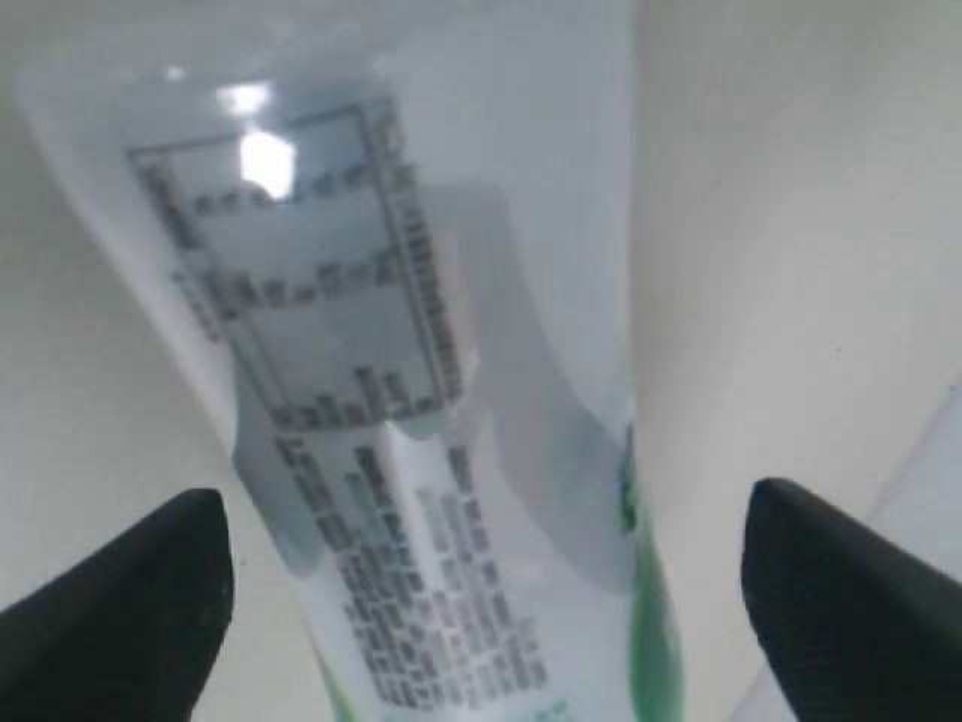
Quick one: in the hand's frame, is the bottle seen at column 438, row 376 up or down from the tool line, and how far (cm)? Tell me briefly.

Offset is 4.2 cm up.

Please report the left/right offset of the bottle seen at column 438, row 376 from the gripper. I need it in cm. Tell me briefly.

Roughly 0.6 cm to the left.

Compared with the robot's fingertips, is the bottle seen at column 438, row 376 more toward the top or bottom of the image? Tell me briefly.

The bottle seen at column 438, row 376 is closer to the top edge than the robot's fingertips.

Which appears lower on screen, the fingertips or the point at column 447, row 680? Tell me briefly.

The point at column 447, row 680 is lower in the image.

